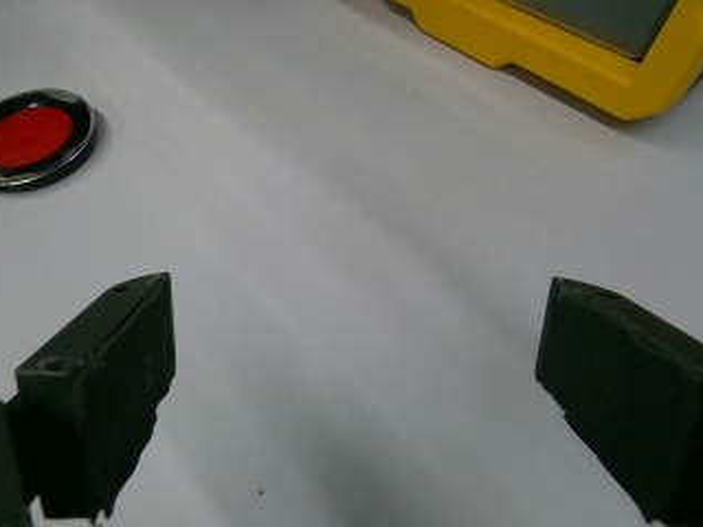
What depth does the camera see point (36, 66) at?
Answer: 0.250m
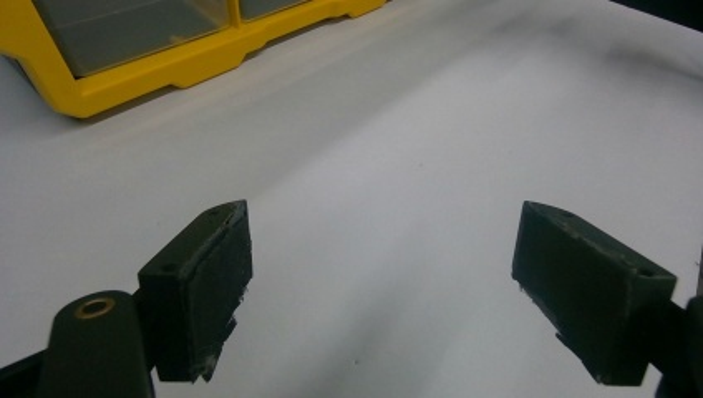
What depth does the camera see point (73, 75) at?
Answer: 0.218m
